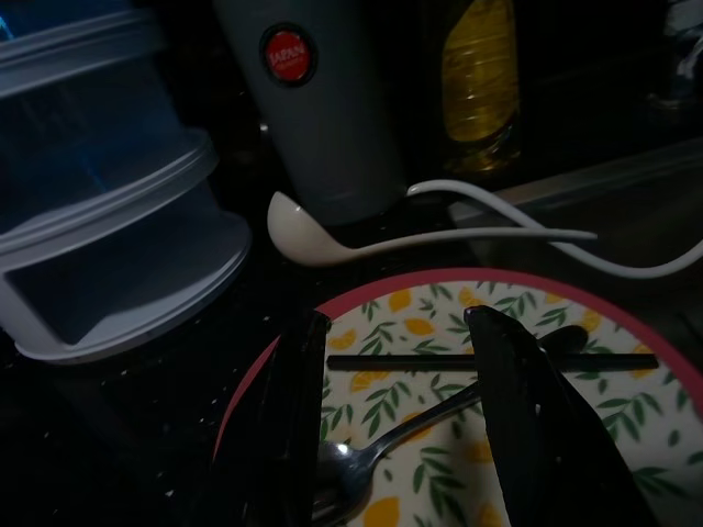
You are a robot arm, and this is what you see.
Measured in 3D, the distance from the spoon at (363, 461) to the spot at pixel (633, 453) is 11 centimeters.
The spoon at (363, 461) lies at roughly 20 centimeters from the camera.
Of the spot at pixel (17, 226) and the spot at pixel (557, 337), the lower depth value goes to the spot at pixel (557, 337).
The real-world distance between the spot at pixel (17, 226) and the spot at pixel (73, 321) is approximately 8 centimeters.
